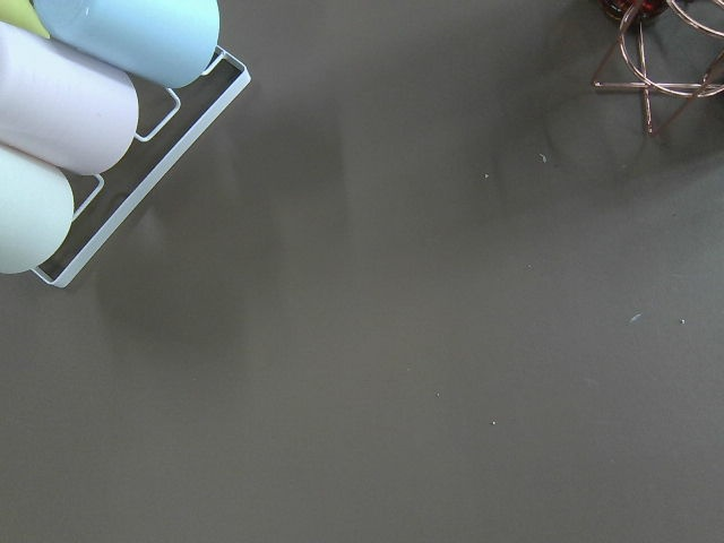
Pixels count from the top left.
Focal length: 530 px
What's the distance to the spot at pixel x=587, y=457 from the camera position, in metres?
0.36 m
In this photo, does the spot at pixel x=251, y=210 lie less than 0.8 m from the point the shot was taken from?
yes
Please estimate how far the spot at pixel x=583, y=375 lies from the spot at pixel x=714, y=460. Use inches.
4 in
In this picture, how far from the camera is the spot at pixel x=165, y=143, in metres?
0.43 m
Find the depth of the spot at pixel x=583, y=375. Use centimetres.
37 cm
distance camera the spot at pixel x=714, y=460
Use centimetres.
35 cm
